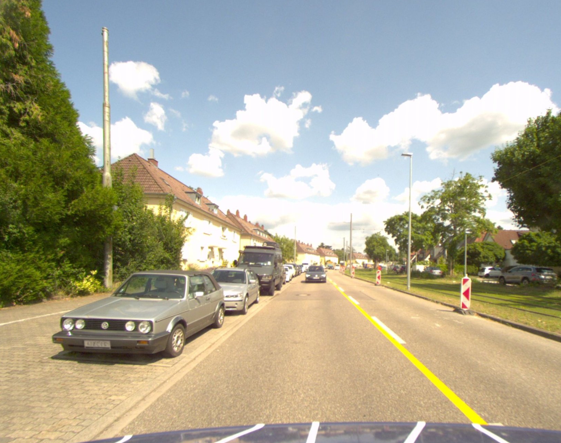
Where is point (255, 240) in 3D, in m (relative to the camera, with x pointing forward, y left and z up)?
(58.81, 4.14, -3.87)

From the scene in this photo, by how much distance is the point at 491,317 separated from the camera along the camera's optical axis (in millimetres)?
8517

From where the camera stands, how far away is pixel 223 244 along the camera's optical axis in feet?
127

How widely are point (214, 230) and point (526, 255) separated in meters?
33.4

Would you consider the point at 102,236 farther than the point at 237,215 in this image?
No

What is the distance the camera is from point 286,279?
23039mm

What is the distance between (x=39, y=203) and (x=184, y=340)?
7.11 metres

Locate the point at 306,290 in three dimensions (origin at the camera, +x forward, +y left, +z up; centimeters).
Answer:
(1903, -171, -435)

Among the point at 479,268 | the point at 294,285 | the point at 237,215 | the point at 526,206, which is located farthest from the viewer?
the point at 237,215

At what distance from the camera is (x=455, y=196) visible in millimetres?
33400

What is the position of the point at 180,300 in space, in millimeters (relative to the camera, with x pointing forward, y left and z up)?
(6813, 2096, -1734)

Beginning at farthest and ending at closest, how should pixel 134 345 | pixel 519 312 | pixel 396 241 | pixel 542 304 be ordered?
pixel 396 241 > pixel 542 304 > pixel 519 312 > pixel 134 345

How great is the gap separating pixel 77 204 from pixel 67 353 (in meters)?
7.59

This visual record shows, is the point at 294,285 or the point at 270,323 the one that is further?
the point at 294,285

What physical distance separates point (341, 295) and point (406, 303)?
11.9 feet

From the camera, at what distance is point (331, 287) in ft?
67.3

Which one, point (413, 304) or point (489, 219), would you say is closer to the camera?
point (413, 304)

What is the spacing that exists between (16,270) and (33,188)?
7.71 ft

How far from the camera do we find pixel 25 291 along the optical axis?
9.81 m

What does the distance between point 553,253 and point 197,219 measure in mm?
33342

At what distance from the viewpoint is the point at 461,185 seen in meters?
32.8

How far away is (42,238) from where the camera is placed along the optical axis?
1043 cm

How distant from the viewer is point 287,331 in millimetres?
7531
